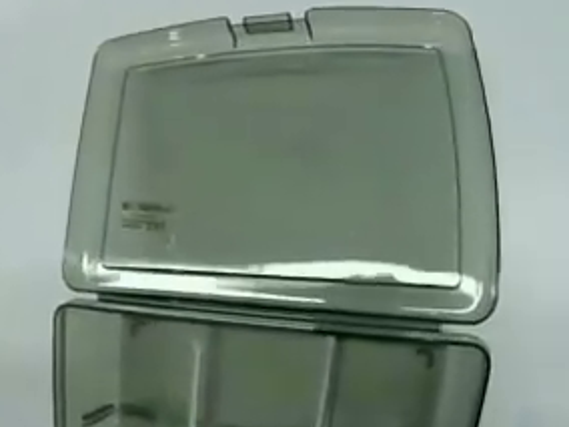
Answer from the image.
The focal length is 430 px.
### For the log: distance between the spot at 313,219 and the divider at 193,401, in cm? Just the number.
9.9

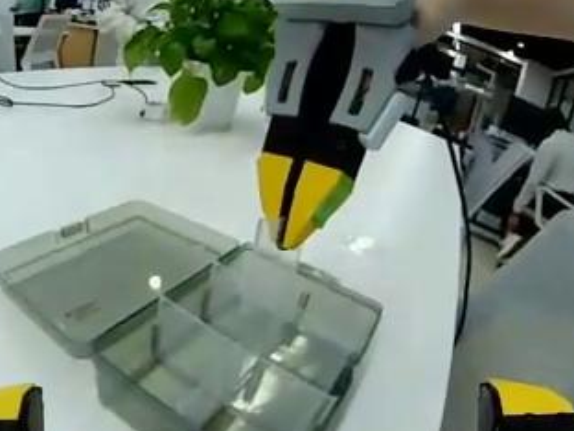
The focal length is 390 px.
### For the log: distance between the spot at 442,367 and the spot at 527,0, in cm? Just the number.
29.5

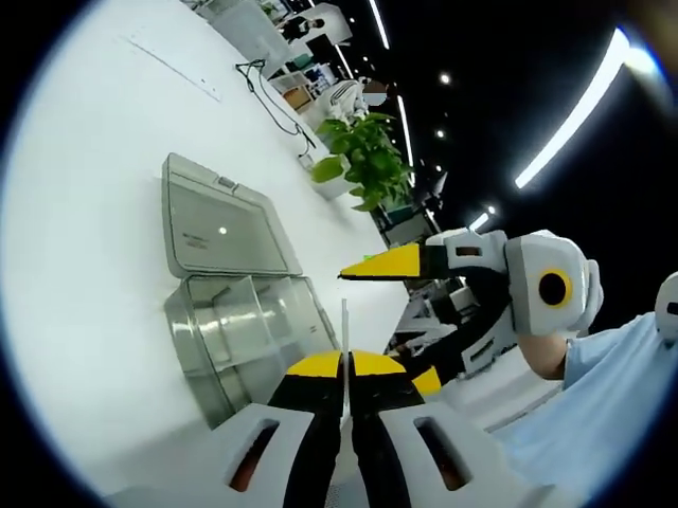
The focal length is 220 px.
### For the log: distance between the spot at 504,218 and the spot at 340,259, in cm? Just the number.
415.7

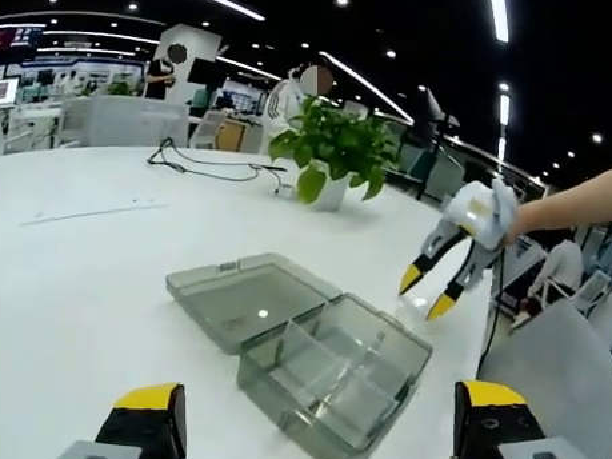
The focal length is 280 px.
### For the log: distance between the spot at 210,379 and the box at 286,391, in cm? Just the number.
7.6

